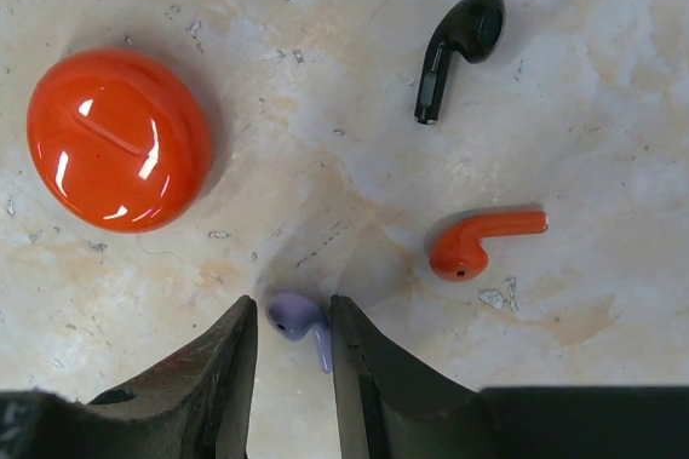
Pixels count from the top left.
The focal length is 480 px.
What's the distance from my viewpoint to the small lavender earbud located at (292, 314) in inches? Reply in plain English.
Roughly 6 in from the viewpoint.
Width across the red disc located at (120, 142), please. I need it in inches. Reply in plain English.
Around 2 in across.
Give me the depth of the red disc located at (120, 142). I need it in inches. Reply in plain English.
Roughly 5 in.
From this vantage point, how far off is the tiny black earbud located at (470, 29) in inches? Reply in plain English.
It's 4 in away.
